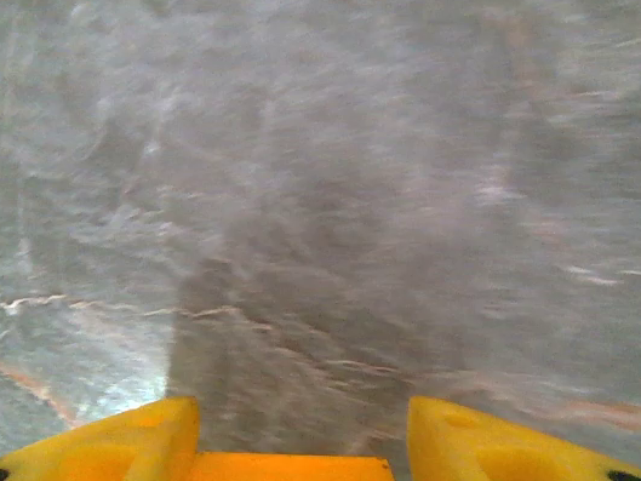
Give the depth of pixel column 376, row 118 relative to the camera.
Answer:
10.1cm.
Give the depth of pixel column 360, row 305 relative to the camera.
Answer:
10.3cm.
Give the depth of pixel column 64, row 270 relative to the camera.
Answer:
10.2cm.
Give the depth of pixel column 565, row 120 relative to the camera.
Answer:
10.2cm.
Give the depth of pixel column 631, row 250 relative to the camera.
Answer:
10.3cm.
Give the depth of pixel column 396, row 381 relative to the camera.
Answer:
10.4cm.
